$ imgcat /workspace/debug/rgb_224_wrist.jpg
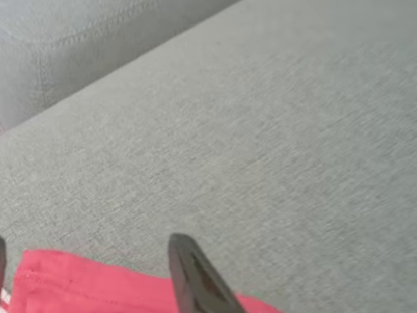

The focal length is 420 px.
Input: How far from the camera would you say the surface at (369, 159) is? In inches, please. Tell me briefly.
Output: Around 9.5in.
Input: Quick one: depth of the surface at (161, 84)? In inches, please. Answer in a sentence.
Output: That's 12.1in.
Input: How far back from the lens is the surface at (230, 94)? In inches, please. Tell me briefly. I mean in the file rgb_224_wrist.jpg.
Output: Approximately 11.4in.
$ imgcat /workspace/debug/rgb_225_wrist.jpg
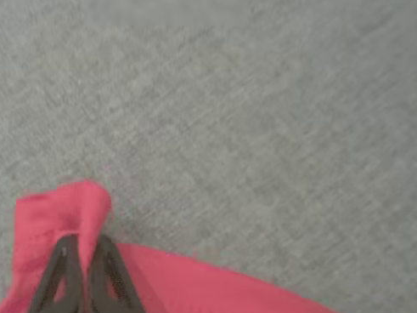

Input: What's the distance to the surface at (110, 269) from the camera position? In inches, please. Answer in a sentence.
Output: It's about 3.5in away.
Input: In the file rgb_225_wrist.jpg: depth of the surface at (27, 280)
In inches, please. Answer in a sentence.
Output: That's 3.8in.
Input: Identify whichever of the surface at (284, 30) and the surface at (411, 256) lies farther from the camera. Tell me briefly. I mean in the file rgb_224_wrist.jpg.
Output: The surface at (284, 30).
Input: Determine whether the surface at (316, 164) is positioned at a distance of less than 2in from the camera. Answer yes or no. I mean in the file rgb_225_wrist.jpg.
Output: No
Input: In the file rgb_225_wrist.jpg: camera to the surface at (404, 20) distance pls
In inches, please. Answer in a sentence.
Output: Its depth is about 5.8in.
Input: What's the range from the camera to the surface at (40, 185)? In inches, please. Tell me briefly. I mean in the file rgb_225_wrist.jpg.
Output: 4.4in or so.
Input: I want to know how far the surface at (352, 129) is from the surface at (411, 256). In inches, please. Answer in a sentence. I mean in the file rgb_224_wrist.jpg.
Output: It comes to 3.1in.
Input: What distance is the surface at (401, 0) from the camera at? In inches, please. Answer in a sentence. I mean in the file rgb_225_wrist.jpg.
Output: Its depth is about 5.9in.
